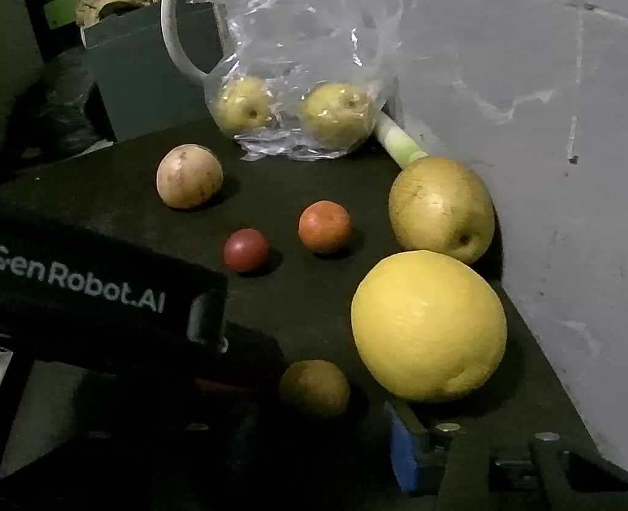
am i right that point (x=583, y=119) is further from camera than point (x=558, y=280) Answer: Nope
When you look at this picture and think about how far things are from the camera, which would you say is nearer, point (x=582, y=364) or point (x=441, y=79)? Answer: point (x=582, y=364)
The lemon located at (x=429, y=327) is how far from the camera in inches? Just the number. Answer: 5.8
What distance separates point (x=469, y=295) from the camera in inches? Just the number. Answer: 6.0
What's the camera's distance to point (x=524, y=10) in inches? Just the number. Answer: 5.8
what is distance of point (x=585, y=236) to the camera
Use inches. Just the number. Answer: 5.8
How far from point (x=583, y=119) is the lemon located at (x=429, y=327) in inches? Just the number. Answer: 3.6
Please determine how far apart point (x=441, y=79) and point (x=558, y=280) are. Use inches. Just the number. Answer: 5.6
